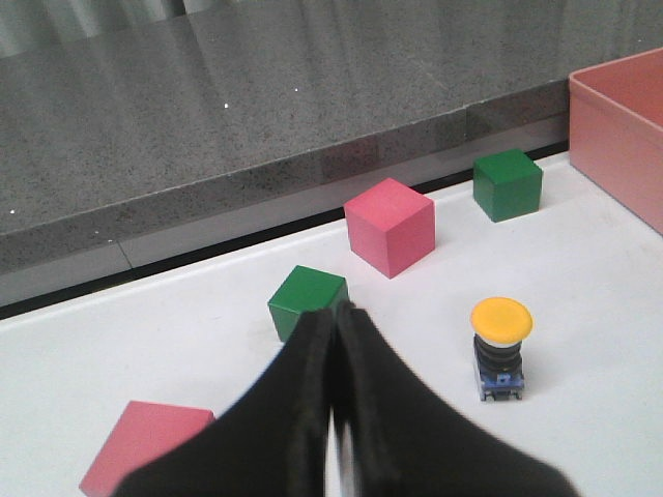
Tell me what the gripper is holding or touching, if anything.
The gripper doesn't appear to be holding anything, though its dark, blurry tip hides part of the view.
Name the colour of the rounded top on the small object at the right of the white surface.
Yellow-orange
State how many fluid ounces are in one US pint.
There are 16 US fluid ounces in one US pint.
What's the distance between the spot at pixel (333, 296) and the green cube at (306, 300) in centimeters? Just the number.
2.2
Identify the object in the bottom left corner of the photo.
It is a pink block, partly hidden by the dark gripper.
